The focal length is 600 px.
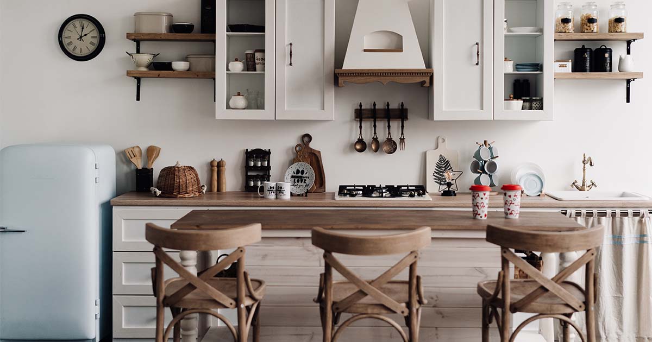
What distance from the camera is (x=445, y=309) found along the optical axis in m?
2.79

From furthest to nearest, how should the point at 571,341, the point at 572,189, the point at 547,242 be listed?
1. the point at 572,189
2. the point at 571,341
3. the point at 547,242

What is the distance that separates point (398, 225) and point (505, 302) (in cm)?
53

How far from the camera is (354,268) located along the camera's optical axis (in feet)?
9.14

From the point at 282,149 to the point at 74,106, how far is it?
1509mm

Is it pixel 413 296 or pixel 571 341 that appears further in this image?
pixel 571 341

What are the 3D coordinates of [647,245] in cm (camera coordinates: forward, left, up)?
(361, -193, -44)

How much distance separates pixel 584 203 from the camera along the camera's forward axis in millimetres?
3682

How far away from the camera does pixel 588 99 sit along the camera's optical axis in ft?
14.0

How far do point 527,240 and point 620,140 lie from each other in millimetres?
2543

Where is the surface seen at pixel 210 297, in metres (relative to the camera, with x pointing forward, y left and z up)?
(2.34, 0.45, -0.49)

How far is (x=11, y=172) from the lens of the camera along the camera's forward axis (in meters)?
3.62

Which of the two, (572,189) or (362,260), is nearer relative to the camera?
(362,260)

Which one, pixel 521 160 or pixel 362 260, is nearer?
pixel 362 260

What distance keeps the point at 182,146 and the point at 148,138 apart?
25cm

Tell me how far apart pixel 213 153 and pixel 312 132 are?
73cm

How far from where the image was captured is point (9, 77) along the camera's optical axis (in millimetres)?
4273

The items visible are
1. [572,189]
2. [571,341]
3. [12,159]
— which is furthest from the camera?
[572,189]

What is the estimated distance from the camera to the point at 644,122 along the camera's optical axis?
427cm

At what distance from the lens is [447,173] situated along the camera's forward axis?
413cm

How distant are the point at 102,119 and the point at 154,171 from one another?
0.52 m

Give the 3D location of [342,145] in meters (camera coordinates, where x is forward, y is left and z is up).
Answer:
(4.32, -0.11, 0.18)

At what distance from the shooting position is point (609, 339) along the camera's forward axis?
12.0 feet
